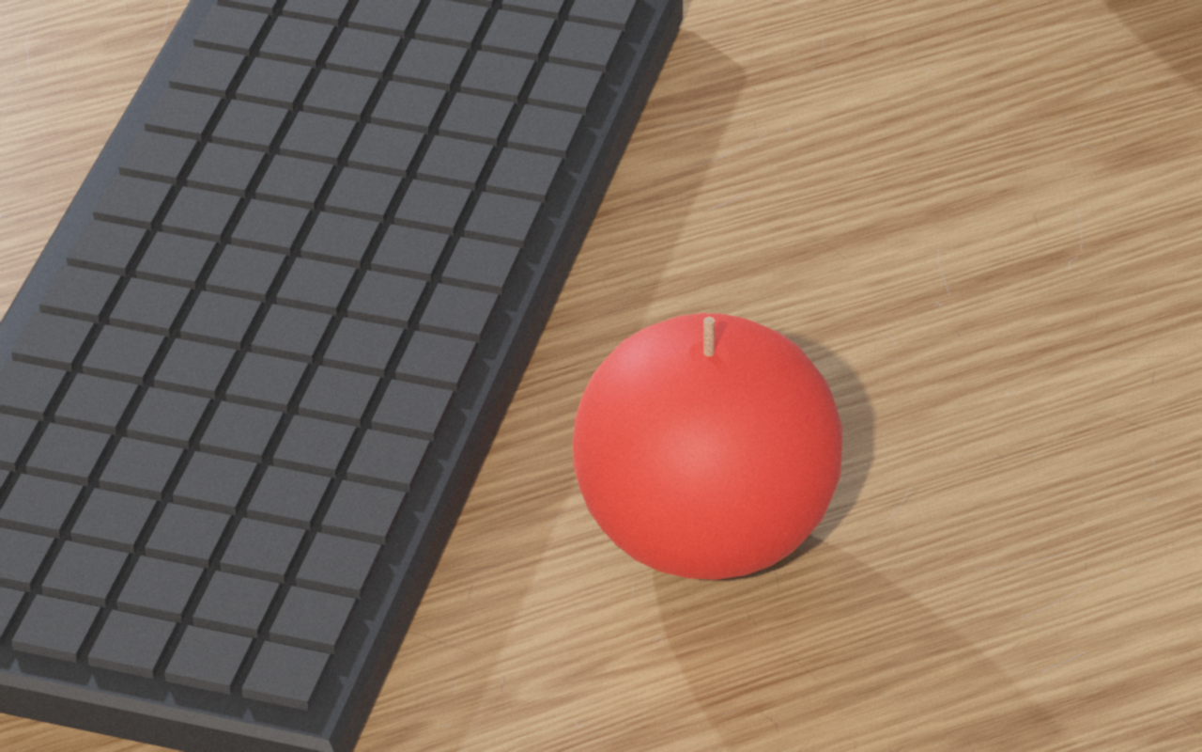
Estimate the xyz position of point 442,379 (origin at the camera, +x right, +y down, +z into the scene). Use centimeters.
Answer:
(-3.9, 0.1, 112.2)

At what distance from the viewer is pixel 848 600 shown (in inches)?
42.81

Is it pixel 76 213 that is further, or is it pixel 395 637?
pixel 76 213

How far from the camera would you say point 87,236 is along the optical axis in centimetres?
116.4

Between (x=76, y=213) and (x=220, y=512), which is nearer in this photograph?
(x=220, y=512)

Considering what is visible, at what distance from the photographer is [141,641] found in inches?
41.52

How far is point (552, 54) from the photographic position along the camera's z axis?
122.0 centimetres

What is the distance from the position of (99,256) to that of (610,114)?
0.145 m

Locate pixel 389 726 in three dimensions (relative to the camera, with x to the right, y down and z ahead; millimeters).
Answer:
(-50, 82, 1057)

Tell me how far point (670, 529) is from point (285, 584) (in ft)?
0.305

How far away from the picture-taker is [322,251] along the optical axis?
3.803 ft

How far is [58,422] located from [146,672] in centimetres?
9.2

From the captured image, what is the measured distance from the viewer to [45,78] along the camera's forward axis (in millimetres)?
1241

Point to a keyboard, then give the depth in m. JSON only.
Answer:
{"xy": [289, 350], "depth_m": 1.131}

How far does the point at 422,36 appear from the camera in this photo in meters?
1.228

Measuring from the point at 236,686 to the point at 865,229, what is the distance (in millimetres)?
238

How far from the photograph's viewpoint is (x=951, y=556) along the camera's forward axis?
109.8 cm

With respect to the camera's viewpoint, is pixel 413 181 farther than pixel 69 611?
Yes
